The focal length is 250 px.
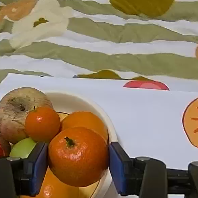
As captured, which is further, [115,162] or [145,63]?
[145,63]

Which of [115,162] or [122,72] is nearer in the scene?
[115,162]

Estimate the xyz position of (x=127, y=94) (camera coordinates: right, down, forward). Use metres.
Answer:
(0.040, -0.007, 0.350)

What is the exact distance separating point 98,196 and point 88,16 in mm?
713

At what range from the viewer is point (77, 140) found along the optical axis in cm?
13.6

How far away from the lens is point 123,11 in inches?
32.83

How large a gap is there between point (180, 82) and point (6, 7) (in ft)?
2.771

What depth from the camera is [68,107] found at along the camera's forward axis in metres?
0.328

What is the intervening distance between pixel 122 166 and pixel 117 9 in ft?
2.674

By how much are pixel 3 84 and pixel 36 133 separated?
0.221 m

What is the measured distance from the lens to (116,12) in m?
0.839

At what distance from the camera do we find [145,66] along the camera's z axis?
64.3cm

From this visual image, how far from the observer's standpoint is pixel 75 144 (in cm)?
13.4

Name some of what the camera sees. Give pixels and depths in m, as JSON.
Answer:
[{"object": "mandarin", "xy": [77, 154], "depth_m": 0.132}, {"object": "striped flowered quilt", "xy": [106, 32], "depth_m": 0.770}]

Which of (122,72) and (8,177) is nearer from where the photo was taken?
(8,177)

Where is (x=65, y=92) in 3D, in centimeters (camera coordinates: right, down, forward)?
(-4.3, -0.8, 32.3)

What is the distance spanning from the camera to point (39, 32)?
847 mm

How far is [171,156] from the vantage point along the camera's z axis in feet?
0.893
